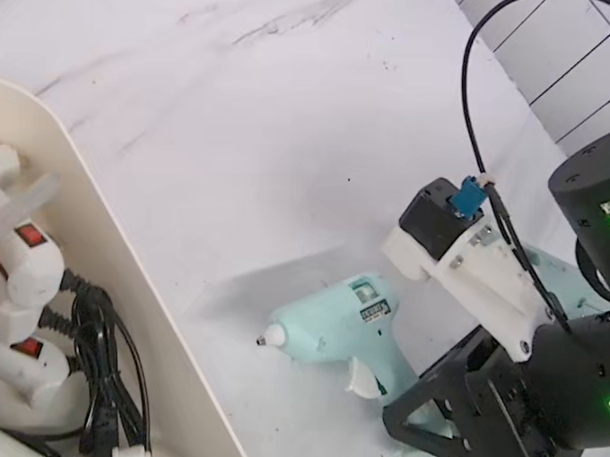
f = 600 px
Looking at this photo, what's the depth of the surface at x=218, y=202 (mm)? Format: JSON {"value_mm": 436}
The surface at x=531, y=450: more than 500 millimeters from the lens or not? Format: JSON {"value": false}
Identify whichever of the surface at x=404, y=67 and the surface at x=71, y=271 lies farther from the camera. Format: JSON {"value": "surface at x=404, y=67"}
Please tell me the depth of the surface at x=280, y=127 as seen from the camera. I need it in mm. Format: JSON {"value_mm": 505}
If I'm looking through this camera, how far away is the surface at x=608, y=257 (mm)? Format: JSON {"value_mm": 269}
Tell me how far it is between the surface at x=18, y=15 and the surface at x=608, y=257. I need it in mm. Format: JSON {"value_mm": 395}
Estimate the distance between the camera and the surface at x=18, y=15. I need it in mm. Format: JSON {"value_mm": 411}
